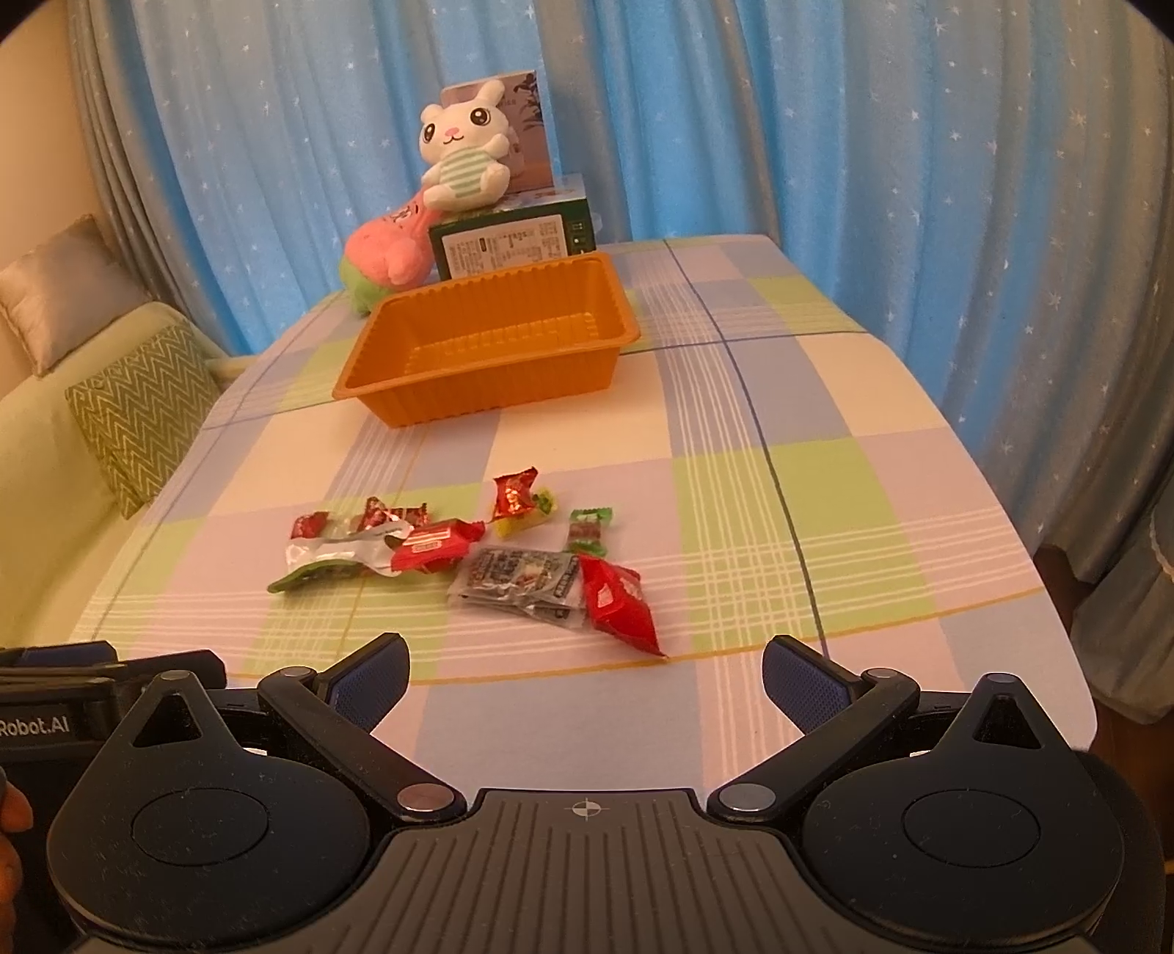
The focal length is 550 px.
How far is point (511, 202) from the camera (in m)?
0.63
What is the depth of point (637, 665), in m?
0.29
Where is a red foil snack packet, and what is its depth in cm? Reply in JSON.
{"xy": [617, 607], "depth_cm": 28.1}
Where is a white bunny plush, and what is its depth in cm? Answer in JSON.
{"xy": [462, 137], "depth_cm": 56.6}
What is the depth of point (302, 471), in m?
0.48
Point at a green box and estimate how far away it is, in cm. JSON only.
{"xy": [544, 223], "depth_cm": 60.8}
